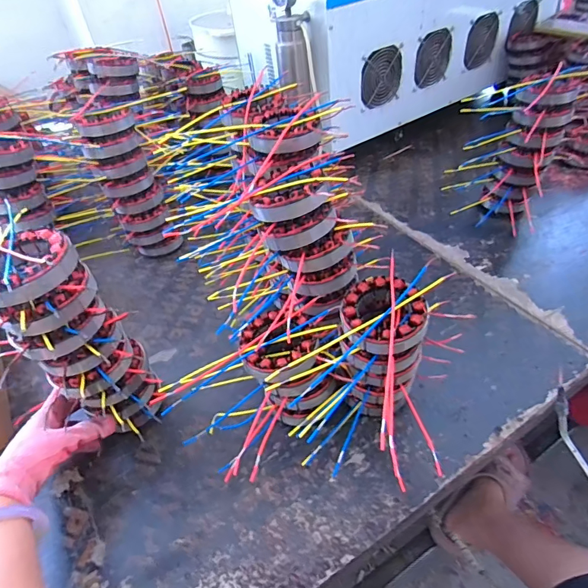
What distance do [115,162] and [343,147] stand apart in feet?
1.550

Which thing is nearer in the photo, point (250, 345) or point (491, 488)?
point (250, 345)

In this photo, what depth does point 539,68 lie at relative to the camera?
993 mm

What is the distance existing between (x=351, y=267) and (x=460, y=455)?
0.793 feet

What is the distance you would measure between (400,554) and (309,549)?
419 mm

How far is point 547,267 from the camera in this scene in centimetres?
67.0

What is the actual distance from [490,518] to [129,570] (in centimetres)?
54.9

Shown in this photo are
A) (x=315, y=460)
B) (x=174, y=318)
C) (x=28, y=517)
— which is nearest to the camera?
(x=28, y=517)

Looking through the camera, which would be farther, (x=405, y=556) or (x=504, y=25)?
(x=504, y=25)

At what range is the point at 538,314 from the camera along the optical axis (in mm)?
602

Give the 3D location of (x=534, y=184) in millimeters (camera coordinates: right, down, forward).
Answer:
(402, -182, 703)

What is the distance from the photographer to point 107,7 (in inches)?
50.39

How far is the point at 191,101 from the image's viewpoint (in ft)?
2.727

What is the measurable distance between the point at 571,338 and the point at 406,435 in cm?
27.3

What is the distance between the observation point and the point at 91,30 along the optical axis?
1.292 meters

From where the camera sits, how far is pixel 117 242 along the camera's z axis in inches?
31.96

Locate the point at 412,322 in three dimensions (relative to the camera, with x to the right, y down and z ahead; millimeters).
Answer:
(117, 28, 413)

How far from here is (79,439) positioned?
445 mm

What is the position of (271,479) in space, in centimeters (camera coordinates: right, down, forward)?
(-2.5, 20.7, 47.0)

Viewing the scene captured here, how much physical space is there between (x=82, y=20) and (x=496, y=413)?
1.526 metres

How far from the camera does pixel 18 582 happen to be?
313mm

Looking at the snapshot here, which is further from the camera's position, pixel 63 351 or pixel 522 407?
pixel 522 407

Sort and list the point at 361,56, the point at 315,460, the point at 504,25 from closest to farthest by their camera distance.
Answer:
the point at 315,460 → the point at 361,56 → the point at 504,25
